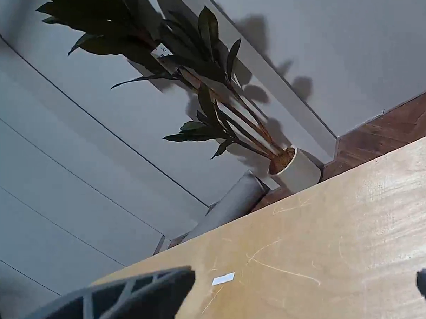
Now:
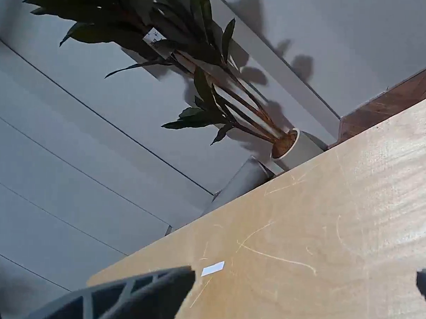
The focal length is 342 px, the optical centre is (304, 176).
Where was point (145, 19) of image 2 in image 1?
[154, 34]
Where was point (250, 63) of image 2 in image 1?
[252, 82]
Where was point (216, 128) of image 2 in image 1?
[217, 143]
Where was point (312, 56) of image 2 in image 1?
[312, 78]
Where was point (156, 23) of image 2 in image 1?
[164, 39]
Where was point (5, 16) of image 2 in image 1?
[12, 20]
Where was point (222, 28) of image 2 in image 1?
[228, 48]
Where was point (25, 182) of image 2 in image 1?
[22, 185]
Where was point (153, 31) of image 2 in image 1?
[161, 47]
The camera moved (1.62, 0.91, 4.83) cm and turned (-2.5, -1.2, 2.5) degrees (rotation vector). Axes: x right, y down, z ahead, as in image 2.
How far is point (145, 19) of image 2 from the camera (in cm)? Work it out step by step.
In image 1: (154, 34)
Lens distortion: too large to triangulate
Depth by eye ≈ 142.8 cm
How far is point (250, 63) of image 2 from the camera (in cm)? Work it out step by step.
In image 1: (252, 82)
Lens distortion: small
Corrected for the turn = (252, 82) rotated by (2.5, 1.2, -2.5) degrees = (254, 68)
Disparity in y = 68 − 63 = 5 px, too small to triangulate
Depth by eye ≈ 164.4 cm
